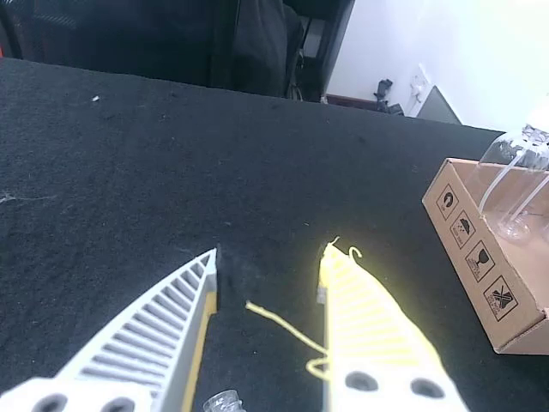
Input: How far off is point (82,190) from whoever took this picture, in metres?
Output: It's about 0.312 m away.
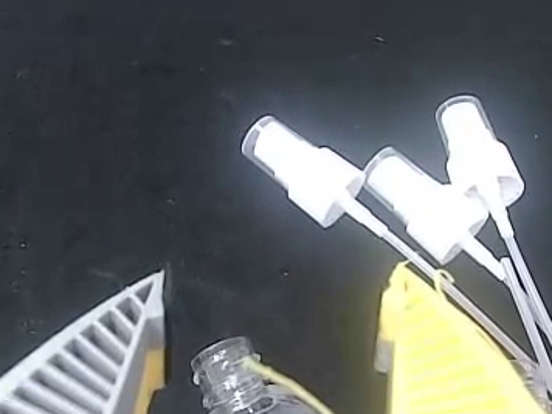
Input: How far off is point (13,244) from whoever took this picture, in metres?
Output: It's about 0.235 m away.
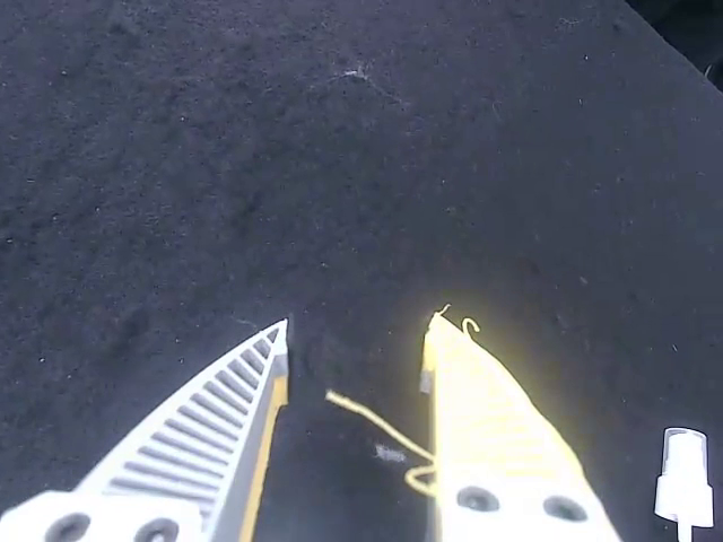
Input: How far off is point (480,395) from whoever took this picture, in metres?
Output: It's about 0.103 m away.
